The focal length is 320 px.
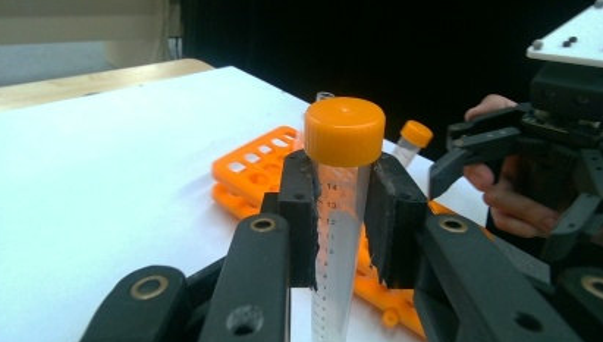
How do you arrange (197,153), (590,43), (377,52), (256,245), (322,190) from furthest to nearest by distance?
1. (377,52)
2. (197,153)
3. (590,43)
4. (322,190)
5. (256,245)

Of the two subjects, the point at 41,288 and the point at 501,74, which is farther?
the point at 501,74

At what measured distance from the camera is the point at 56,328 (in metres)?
0.193

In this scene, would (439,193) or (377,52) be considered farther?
(377,52)

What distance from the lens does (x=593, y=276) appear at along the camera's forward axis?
60mm

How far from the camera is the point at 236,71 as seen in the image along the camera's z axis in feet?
1.969

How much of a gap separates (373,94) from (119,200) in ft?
3.220

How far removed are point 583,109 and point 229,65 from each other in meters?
1.450

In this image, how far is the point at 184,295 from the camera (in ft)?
0.195

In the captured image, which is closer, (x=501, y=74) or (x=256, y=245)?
(x=256, y=245)

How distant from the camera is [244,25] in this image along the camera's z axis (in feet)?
4.485

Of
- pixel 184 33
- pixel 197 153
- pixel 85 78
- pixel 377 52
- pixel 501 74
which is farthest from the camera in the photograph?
pixel 184 33

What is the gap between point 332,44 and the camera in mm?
1155

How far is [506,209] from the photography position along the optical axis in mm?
255

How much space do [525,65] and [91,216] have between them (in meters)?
1.024

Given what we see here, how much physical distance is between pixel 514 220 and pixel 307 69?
1.097m

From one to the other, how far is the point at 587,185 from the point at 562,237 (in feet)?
0.177

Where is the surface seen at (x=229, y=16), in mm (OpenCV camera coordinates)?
(-309, -664, 1370)

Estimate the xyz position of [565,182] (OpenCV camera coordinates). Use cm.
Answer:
(19.6, 0.9, 23.2)

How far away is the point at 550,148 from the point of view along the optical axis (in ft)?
0.733

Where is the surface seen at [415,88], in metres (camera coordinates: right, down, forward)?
(0.374, -0.268, 1.033)

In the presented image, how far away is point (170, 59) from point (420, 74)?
55.49 inches

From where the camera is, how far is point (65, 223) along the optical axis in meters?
0.252
